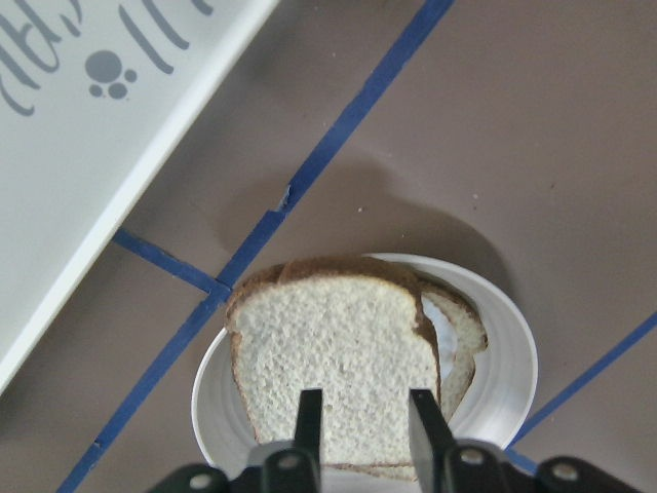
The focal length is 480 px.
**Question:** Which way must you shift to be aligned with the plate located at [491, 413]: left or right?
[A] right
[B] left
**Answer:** A

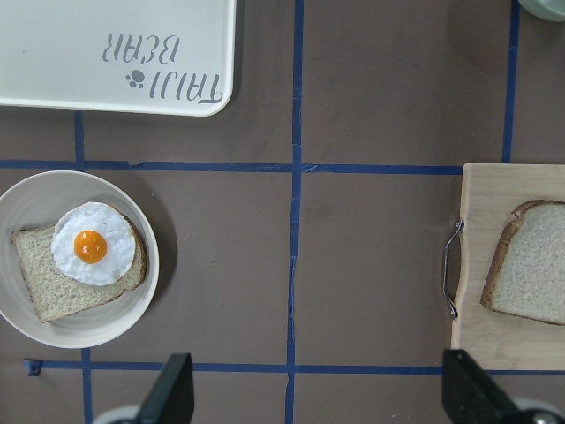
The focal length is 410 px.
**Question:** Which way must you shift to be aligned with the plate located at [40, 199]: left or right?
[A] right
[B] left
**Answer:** B

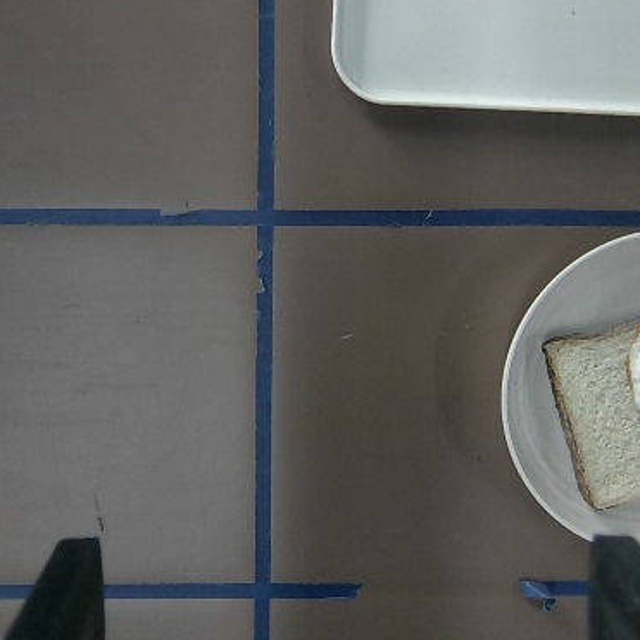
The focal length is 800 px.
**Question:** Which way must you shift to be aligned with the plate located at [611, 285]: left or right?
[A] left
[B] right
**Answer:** B

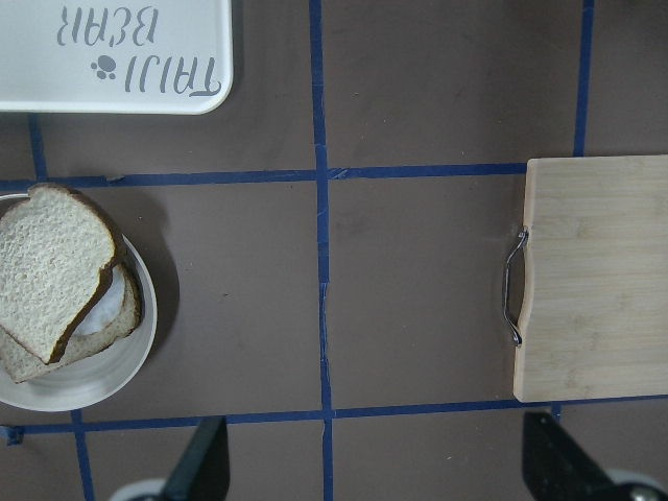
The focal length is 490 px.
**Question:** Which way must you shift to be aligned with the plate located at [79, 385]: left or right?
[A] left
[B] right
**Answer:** A

